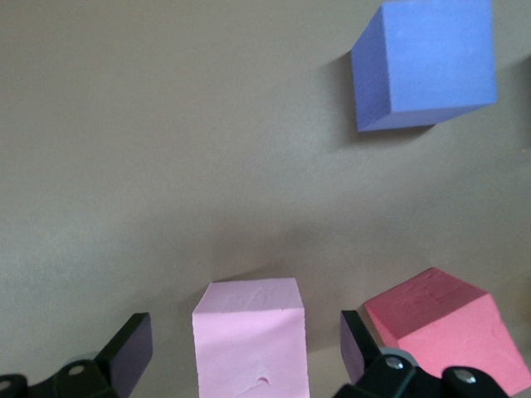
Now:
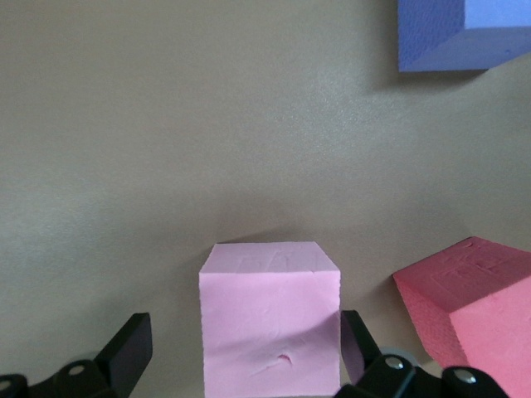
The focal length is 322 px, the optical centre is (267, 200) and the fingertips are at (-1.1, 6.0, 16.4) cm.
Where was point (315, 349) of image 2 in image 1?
[288, 373]
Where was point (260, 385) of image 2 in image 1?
out of view
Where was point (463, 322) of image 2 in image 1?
[410, 347]
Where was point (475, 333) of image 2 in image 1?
[421, 355]
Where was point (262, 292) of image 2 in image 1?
[243, 326]
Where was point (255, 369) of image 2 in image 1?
[240, 390]
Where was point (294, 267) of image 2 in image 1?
[268, 305]
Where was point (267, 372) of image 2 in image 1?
[250, 392]
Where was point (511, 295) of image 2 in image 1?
[449, 323]
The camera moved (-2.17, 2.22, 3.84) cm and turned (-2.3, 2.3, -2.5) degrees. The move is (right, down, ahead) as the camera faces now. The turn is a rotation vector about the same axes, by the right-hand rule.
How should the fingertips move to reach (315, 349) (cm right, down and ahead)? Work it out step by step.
Match in image 1: (288, 373)
Lens distortion: small
Corrected for the turn = (288, 373) rotated by (2.3, -2.3, 2.5) degrees = (268, 357)
Disparity in x = 268 - 315 = -47 px
Pixels from centre = 268 - 267 = 1 px
Depth = (focal length · move right - pixels from centre · move ahead) / disparity = (322 · (-2.17) - 1 · 3.84) / (-47) = (-698.74 - 3.84) / (-47) = -702.58 / (-47) = 14.9 cm
Right of the camera = (x - centre x) · depth / focal length = (315 - 267) · 14.9 / 322 = 2.2 cm
Down from the camera = (y - centre y) · depth / focal length = (349 - 200) · 14.9 / 322 = 6.9 cm
Offset = (right, down, depth) - fingertips = (2.2, 6.9, 14.9) - (-1.1, 6.0, 16.4) = (3.3, 0.9, -1.5) cm
Is that point where the fingertips would close? maybe
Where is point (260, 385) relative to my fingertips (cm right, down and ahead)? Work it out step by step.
Match in image 1: out of view, so can't triangulate
Estimated depth ≈ 14.5 cm
Right of the camera ≈ -0.3 cm
Down from the camera ≈ 8.5 cm
Offset = (right, down, depth) - fingertips = (-0.3, 8.5, 14.5) - (-1.1, 6.0, 16.4) = (0.8, 2.5, -1.9) cm
Is that point where the fingertips would close? no
